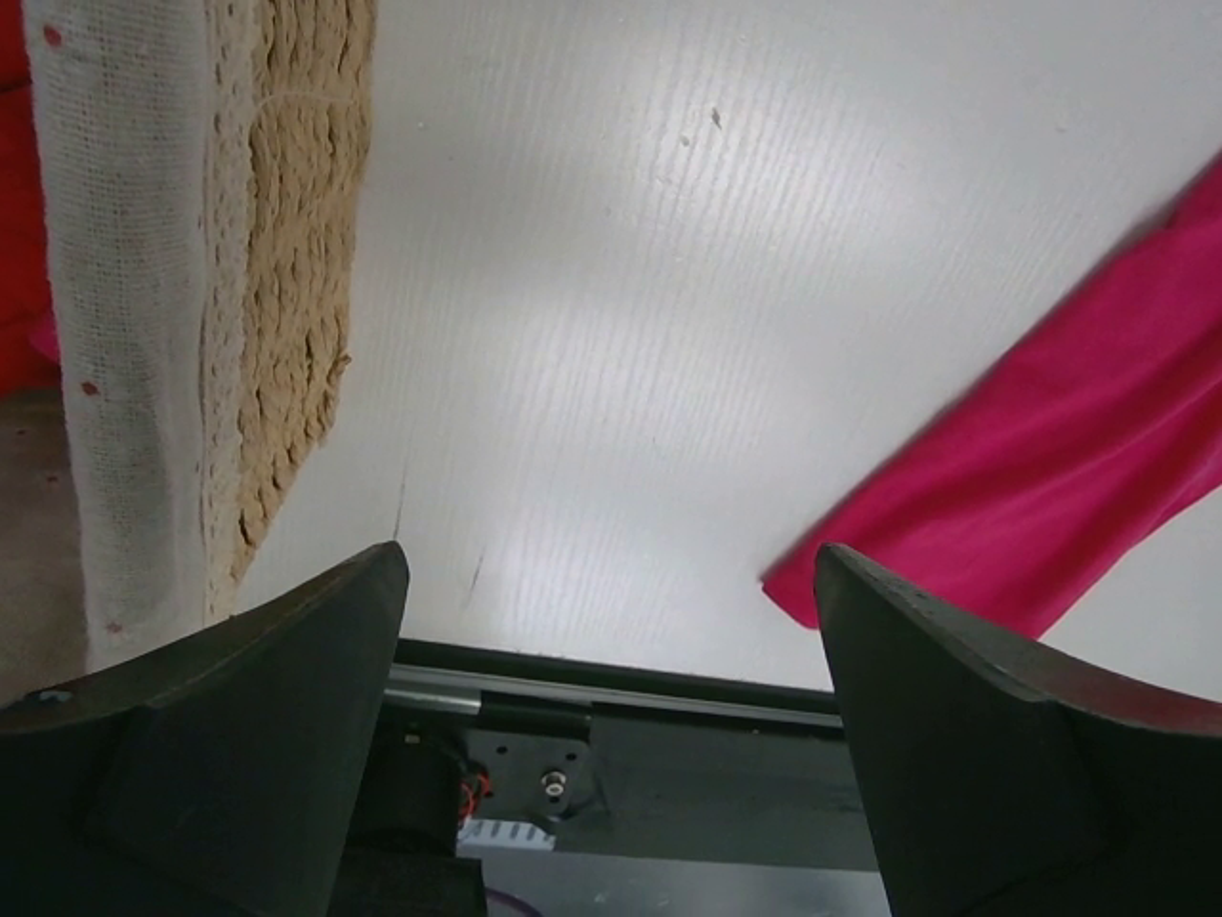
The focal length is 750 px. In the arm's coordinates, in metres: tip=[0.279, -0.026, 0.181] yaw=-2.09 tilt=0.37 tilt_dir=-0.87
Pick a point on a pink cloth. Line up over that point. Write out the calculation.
Pink cloth: at (1083, 440)
Spot straight below the gripper: (555, 296)
Gap right in the image ~ 0.233 m
Gap up in the image ~ -0.069 m
Image right, in the arm's axes = (cos(yaw), sin(yaw)) = (cos(-2.09), sin(-2.09)) = (-0.496, -0.868)
Image up, in the arm's axes = (-sin(yaw), cos(yaw)) = (0.868, -0.496)
Move = gap right * image right + gap up * image up = 0.233 * (-0.496, -0.868) + (-0.069) * (0.868, -0.496) = (-0.175, -0.168) m
Target = tip + move = (0.279, -0.026) + (-0.175, -0.168) = (0.104, -0.194) m
Distance to move = sqrt((-0.175)**2 + (-0.168)**2) = 0.243 m
Lined up to begin with (within 0.02 m)? 0.243 >= 0.02, so no
